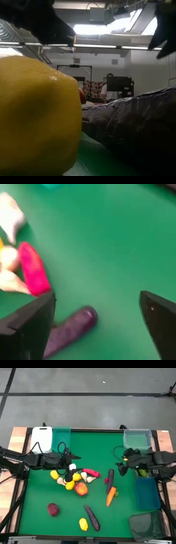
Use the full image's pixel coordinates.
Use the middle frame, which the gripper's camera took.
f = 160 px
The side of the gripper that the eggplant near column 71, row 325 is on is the left.
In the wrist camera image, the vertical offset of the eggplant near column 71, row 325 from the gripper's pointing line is 102 mm down.
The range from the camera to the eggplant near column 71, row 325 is 233 mm.
